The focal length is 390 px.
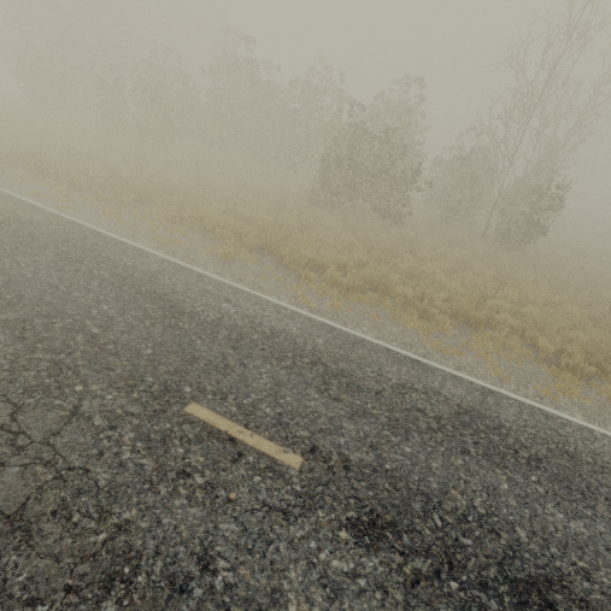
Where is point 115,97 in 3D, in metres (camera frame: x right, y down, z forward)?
(-11.14, -12.22, 22.56)

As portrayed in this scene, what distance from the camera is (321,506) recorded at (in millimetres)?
3837

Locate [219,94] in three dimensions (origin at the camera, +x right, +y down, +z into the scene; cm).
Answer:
(-528, -1306, 2367)

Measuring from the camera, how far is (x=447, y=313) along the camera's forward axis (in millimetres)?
9581

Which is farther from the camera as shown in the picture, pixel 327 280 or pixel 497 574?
pixel 327 280

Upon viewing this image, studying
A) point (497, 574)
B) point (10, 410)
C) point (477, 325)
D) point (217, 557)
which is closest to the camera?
point (217, 557)

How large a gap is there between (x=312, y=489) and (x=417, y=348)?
4.54 m

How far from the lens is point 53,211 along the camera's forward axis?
9874 millimetres

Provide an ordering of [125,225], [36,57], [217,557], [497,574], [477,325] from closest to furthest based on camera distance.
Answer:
[217,557] → [497,574] → [477,325] → [125,225] → [36,57]

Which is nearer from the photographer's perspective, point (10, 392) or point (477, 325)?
point (10, 392)

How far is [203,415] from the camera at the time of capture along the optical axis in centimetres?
458

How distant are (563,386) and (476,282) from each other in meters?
5.04

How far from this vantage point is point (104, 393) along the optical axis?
4.56m

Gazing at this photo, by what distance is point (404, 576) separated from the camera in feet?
11.2

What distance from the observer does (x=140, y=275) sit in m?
7.58

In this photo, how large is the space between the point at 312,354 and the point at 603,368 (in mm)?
7126

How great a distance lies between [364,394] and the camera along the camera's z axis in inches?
222

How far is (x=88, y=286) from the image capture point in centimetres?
670

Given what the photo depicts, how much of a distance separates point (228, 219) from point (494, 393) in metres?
8.39

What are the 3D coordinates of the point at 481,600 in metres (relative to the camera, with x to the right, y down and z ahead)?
(1.52, 2.54, 3.35)

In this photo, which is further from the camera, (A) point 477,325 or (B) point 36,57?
(B) point 36,57
